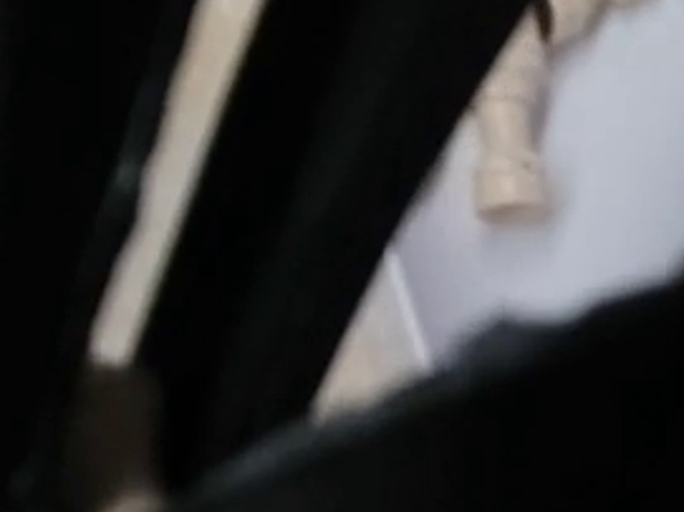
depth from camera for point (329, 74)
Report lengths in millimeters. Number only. 76
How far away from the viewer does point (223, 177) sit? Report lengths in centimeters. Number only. 8
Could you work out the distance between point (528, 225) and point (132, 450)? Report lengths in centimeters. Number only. 16
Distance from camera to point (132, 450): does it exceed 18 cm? no
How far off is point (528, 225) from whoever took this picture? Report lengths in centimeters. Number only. 23
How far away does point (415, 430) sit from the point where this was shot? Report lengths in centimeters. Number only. 4
